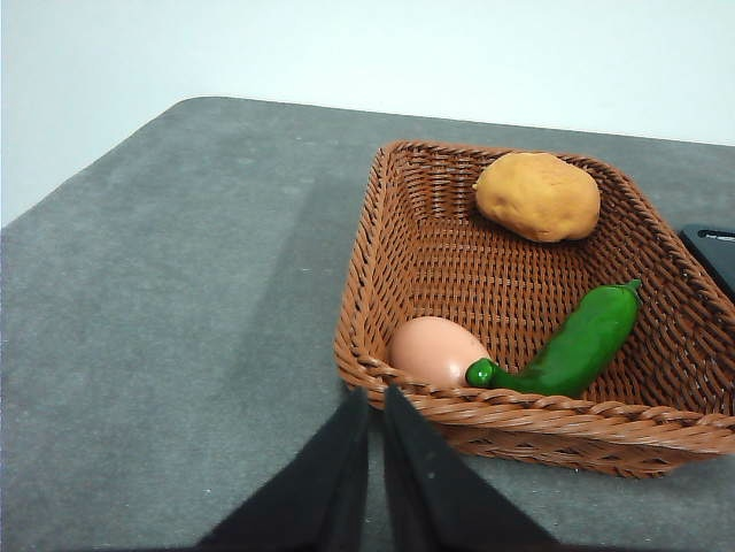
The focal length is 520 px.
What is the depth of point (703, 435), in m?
0.20
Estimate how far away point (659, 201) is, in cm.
53.0
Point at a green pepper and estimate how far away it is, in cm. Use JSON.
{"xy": [574, 343], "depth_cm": 27.2}
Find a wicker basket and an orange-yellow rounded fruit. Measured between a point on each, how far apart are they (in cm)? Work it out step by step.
Wicker basket: at (402, 220), depth ≈ 38.6 cm
Orange-yellow rounded fruit: at (536, 196), depth ≈ 37.1 cm
Gap in the image plane ≈ 9.6 cm
Depth gap = 38.6 - 37.1 = 1.5 cm
Total distance = √(gap in the image plane² + depth gap²) = √(9.6² + 1.5²) = 9.7 cm
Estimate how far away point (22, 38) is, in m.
0.66
